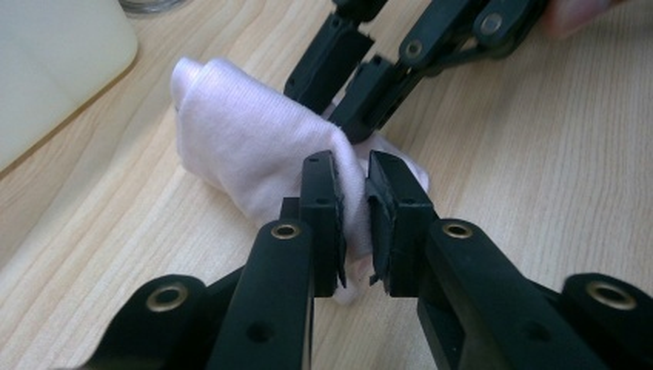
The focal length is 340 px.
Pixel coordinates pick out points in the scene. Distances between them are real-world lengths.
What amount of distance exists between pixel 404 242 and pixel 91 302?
124 millimetres

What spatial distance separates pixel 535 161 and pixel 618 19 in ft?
0.385

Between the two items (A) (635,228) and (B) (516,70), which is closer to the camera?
(A) (635,228)

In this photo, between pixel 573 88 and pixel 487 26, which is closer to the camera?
pixel 487 26

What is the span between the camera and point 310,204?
0.065 m

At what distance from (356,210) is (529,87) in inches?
5.40

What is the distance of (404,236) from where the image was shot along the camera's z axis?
2.51 inches

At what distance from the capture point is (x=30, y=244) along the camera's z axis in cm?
13.8

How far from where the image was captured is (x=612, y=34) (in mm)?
180

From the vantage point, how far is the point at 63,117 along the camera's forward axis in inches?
6.55

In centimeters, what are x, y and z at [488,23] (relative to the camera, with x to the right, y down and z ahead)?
(4.5, -4.4, 9.1)

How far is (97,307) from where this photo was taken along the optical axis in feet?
0.406

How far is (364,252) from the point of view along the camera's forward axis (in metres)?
0.080

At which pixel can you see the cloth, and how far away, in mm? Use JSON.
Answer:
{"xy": [245, 139], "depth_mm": 90}

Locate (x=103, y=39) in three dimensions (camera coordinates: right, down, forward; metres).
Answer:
(-0.112, -0.073, 0.167)

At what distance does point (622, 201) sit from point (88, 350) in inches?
8.26

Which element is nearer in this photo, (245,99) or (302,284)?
(302,284)

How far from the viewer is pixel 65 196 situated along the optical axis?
5.86 inches
